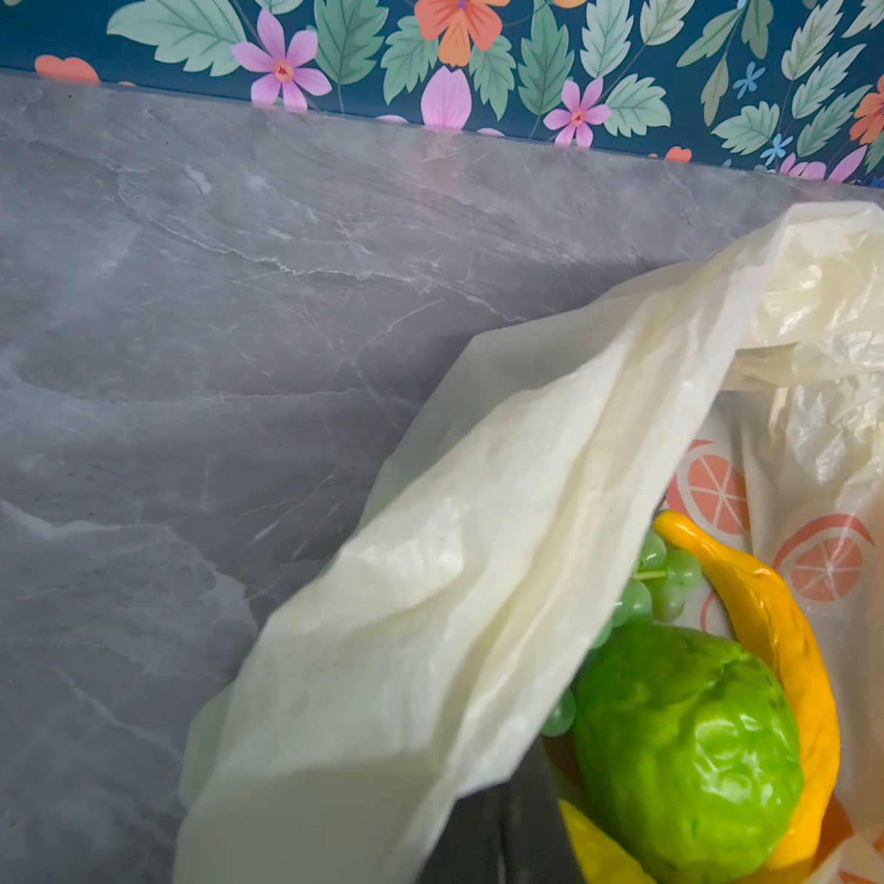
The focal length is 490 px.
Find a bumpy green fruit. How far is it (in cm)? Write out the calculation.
Pixel: (683, 728)
Endpoints: (577, 752), (798, 752)
Size in pixels = 798 - 577 = 221 px
Physical size ≈ 6.5 cm
Distance = focal length × physical size / size in pixels = 490 × 6.5 / 221 = 14.4 cm
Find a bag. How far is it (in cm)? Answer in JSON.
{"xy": [835, 446], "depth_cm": 24.0}
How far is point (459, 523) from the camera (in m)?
0.084
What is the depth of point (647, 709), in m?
0.149
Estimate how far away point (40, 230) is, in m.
0.242
